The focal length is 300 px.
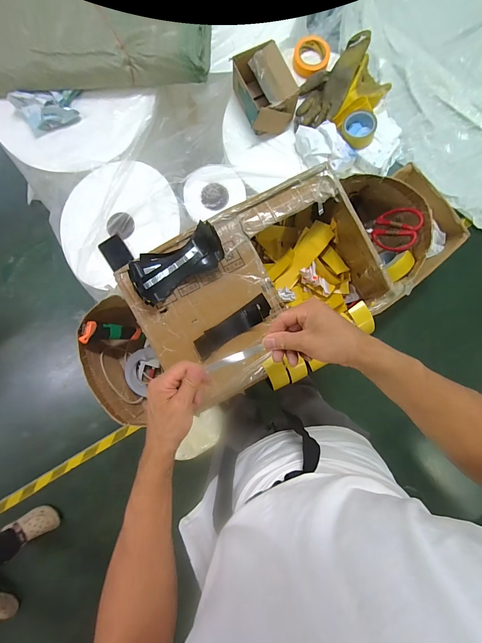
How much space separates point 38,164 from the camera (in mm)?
893

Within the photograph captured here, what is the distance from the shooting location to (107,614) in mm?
337

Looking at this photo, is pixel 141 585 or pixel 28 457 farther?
pixel 28 457

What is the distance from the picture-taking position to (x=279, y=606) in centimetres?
22.5

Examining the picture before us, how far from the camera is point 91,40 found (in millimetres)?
839

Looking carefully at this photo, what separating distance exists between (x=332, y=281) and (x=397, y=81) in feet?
4.365

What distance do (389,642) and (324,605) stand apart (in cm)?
4.7

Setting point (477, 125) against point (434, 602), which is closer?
point (434, 602)

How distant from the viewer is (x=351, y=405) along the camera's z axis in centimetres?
142.1

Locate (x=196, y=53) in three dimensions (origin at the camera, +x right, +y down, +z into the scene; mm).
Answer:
(-122, -741, 831)

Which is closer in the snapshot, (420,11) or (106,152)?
(106,152)

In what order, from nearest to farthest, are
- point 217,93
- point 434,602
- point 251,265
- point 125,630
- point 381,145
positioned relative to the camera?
point 434,602 → point 125,630 → point 251,265 → point 381,145 → point 217,93

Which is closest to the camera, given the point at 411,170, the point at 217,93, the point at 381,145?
the point at 381,145

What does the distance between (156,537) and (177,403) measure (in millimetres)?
163

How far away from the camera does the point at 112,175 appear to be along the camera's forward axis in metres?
0.902

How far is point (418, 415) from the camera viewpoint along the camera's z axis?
14.95 inches

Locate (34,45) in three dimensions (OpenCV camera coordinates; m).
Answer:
(-0.578, -0.772, 0.844)

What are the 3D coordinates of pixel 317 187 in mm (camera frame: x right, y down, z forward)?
(146, -257, 578)

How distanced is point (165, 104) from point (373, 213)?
2.663 feet

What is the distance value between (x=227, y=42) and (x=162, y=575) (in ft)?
4.202

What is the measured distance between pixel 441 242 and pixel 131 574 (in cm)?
135.0

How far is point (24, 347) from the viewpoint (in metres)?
1.414

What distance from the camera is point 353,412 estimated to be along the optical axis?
1.411m
